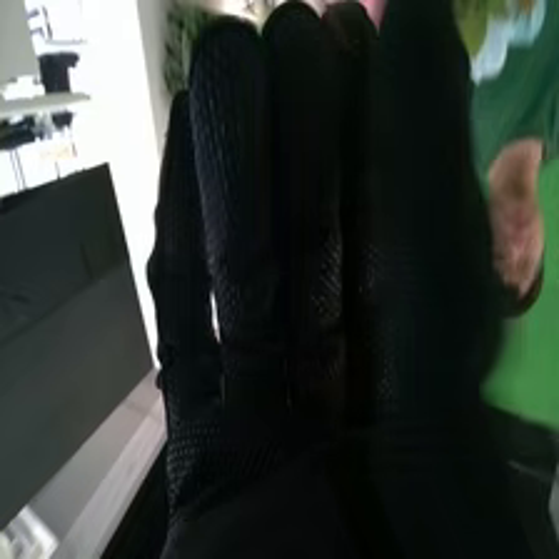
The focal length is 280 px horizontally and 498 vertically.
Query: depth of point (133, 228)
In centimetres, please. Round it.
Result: 260cm
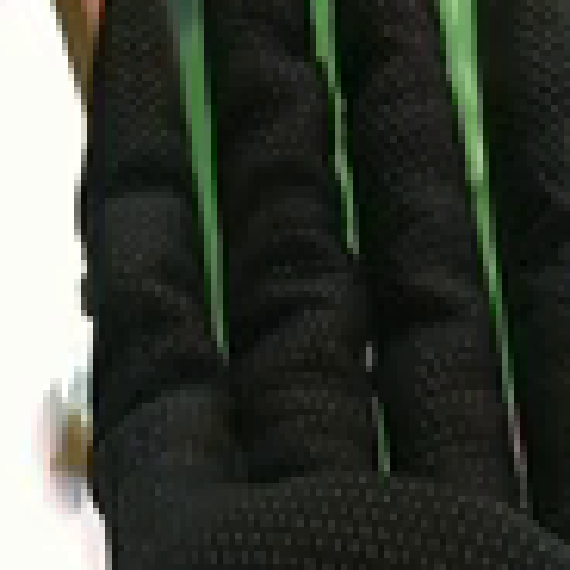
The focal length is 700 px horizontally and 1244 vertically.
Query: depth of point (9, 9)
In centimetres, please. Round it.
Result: 38cm
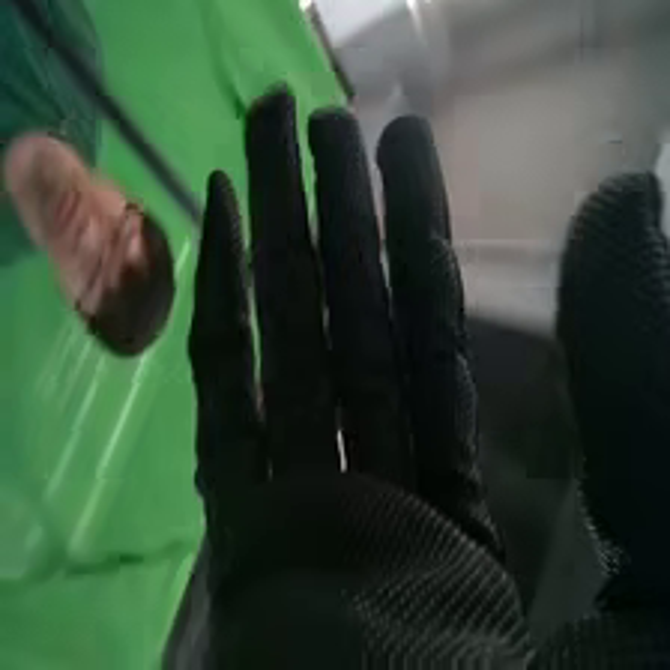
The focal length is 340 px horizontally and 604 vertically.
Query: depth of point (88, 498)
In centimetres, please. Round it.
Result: 98cm
